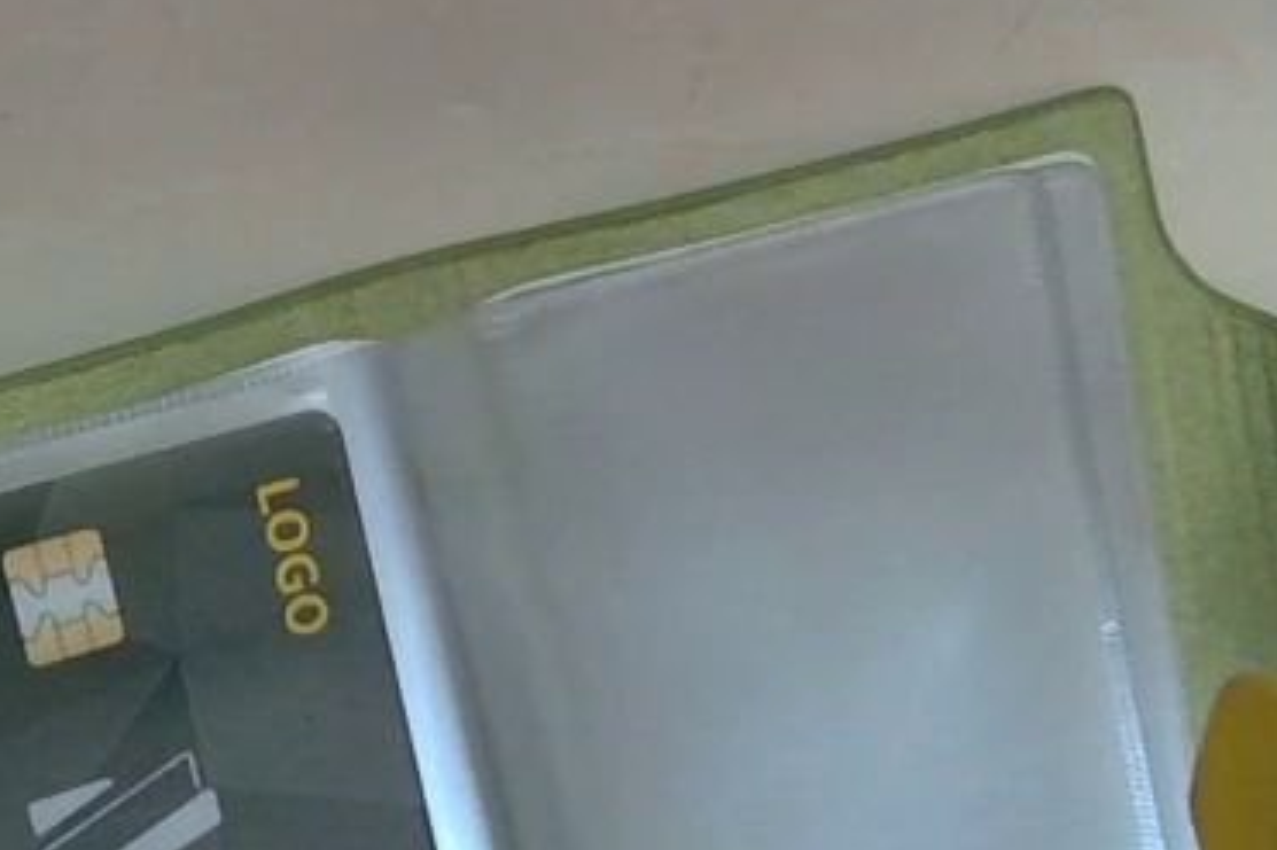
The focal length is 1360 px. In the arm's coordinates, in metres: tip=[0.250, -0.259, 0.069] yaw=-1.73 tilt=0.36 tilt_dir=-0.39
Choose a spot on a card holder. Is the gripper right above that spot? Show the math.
Card holder: at (838, 215)
Spot straight below the gripper: (474, 532)
Gap right in the picture ~ 0.039 m
Gap up in the picture ~ 0.033 m
Picture right, in the arm's axes = (cos(yaw), sin(yaw)) = (cos(-1.73), sin(-1.73)) = (-0.159, -0.987)
Picture up, in the arm's axes = (-sin(yaw), cos(yaw)) = (0.987, -0.159)
Move = gap right * picture right + gap up * picture up = 0.039 * (-0.159, -0.987) + 0.033 * (0.987, -0.159) = (0.026, -0.044) m
Goal = tip + move = (0.250, -0.259) + (0.026, -0.044) = (0.276, -0.303) m
Distance to move = sqrt(0.026**2 + (-0.044)**2) = 0.051 m
Lined up (within 0.02 m)? 0.051 >= 0.02, so no
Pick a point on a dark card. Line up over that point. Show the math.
Dark card: at (129, 796)
Spot straight below the gripper: (474, 532)
Gap right in the picture ~ -0.034 m
Gap up in the picture ~ -0.021 m
Picture right, in the arm's axes = (cos(yaw), sin(yaw)) = (cos(-1.73), sin(-1.73)) = (-0.159, -0.987)
Picture up, in the arm's axes = (-sin(yaw), cos(yaw)) = (0.987, -0.159)
Move = gap right * picture right + gap up * picture up = -0.034 * (-0.159, -0.987) + (-0.021) * (0.987, -0.159) = (-0.015, 0.037) m
Goal = tip + move = (0.250, -0.259) + (-0.015, 0.037) = (0.235, -0.222) m
Distance to move = sqrt((-0.015)**2 + 0.037**2) = 0.040 m
Lined up before moving (within 0.02 m)? 0.040 >= 0.02, so no
